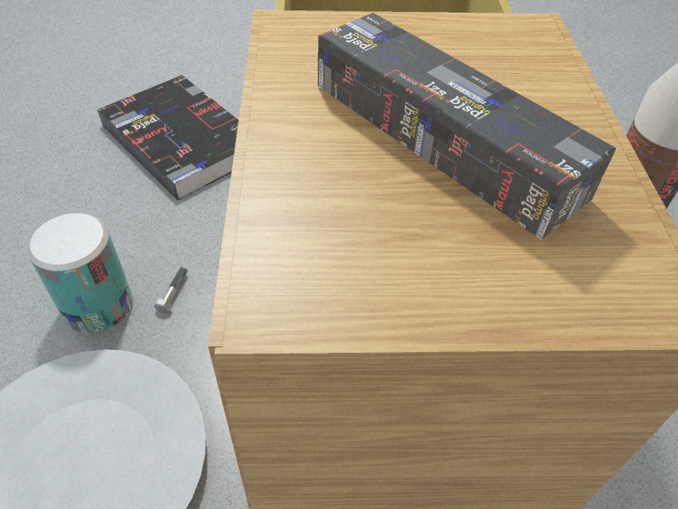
<question>Depth ordering question: the bolt near column 170, row 292 in front of the box near column 464, row 122 relative to the camera?
Options: Yes | No</question>
<answer>No</answer>
<question>Let me know the depth of the surface at column 500, row 372.
Options: 4.1 inches | 2.5 inches | 10.8 inches | 6.6 inches</question>
<answer>10.8 inches</answer>
<question>Find the distance between the can near column 81, row 271 and the camera.
Options: 38.5 inches | 12.5 inches | 22.0 inches</question>
<answer>22.0 inches</answer>
<question>Need to know the nearer one: the book near column 175, row 134 or the surface at column 617, row 218.
Options: the book near column 175, row 134 | the surface at column 617, row 218</question>
<answer>the surface at column 617, row 218</answer>
<question>how far away is the surface at column 18, row 399 from the camera in this shot
Options: 11.1 inches | 22.2 inches | 5.5 inches</question>
<answer>22.2 inches</answer>
<question>How far is the surface at column 124, row 240 from me, looking through this camera?
Options: 15.4 inches | 28.2 inches | 51.6 inches</question>
<answer>28.2 inches</answer>
